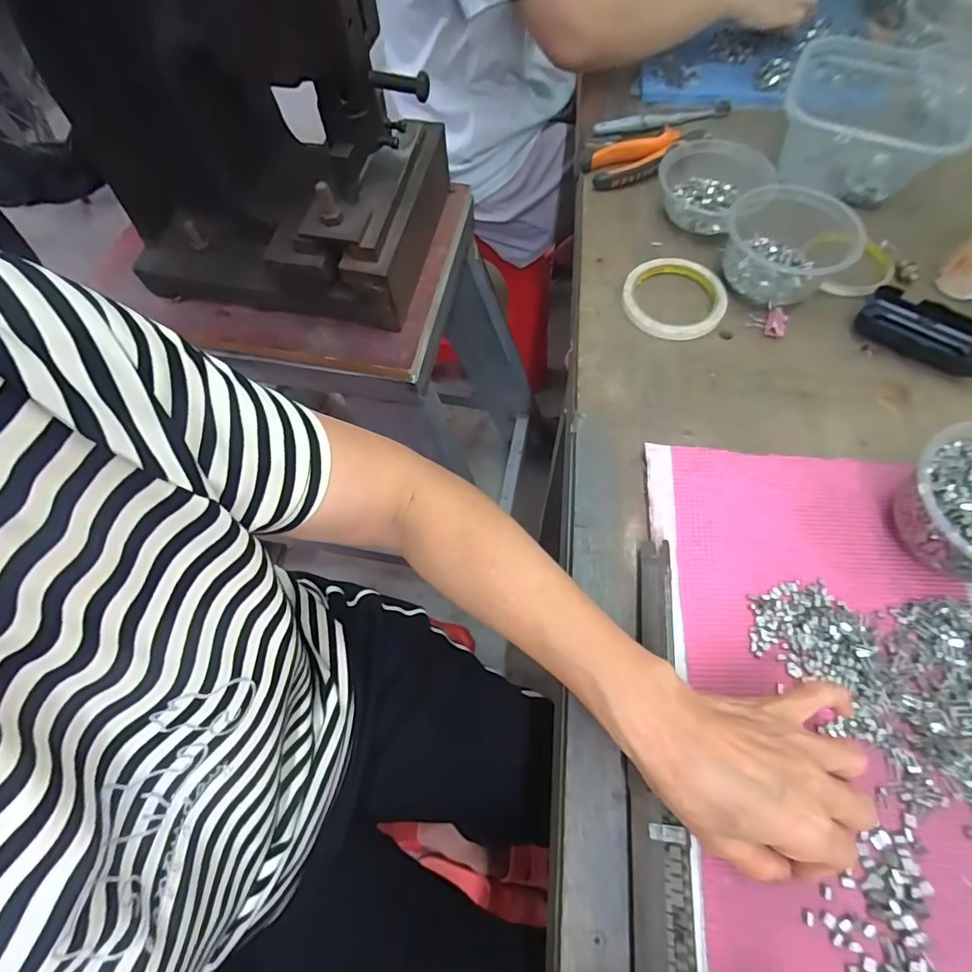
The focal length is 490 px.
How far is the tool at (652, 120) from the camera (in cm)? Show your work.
Opposite edges: (592, 132), (731, 109)
Actual size across the view ≈ 17.1 cm
Apparent size = sqrt((731 - 592)^2 + (132 - 109)^2) = 141 px
Distance = focal length * actual size / apparent size = 490 * 17.1 / 141 = 59.4 cm
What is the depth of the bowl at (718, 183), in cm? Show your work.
Opposite edges: (657, 180), (777, 180)
Actual size across the view ≈ 12.7 cm
Apparent size = 777 - 657 = 120 px
Distance = focal length * actual size / apparent size = 490 * 12.7 / 120 = 51.9 cm
